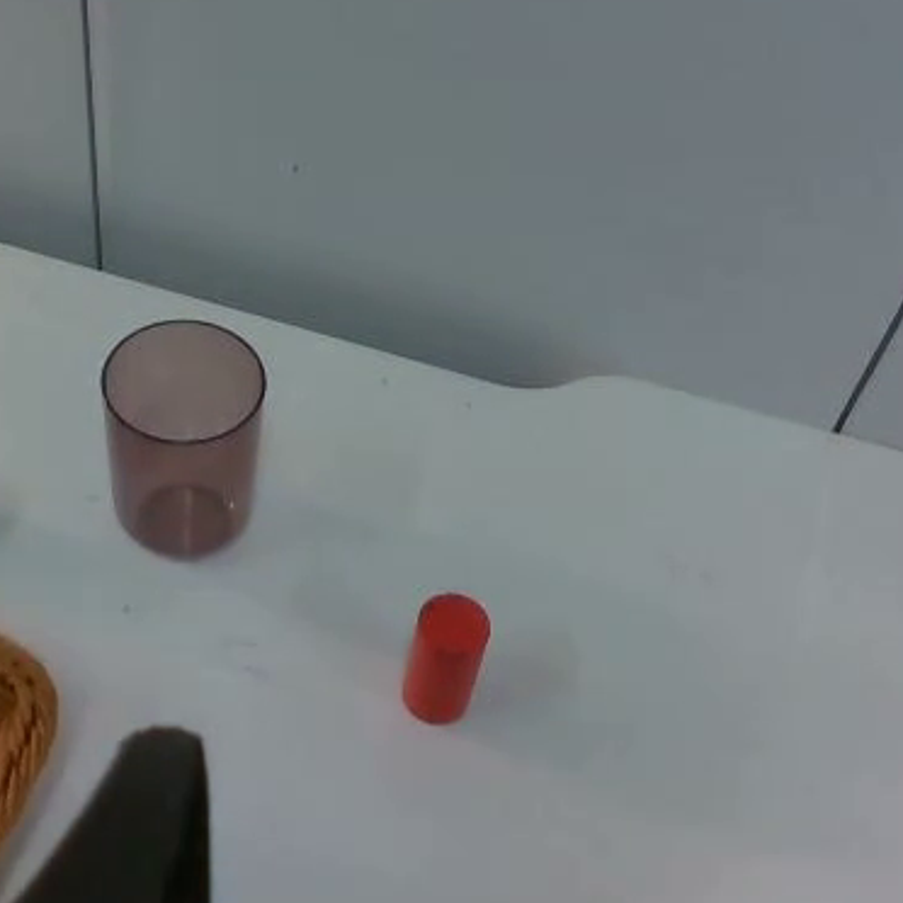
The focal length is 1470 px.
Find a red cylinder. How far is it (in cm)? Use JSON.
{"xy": [452, 634], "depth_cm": 59.2}
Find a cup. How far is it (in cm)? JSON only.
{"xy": [183, 379], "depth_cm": 65.7}
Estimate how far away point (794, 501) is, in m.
0.73
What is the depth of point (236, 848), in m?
0.59
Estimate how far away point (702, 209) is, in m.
0.68
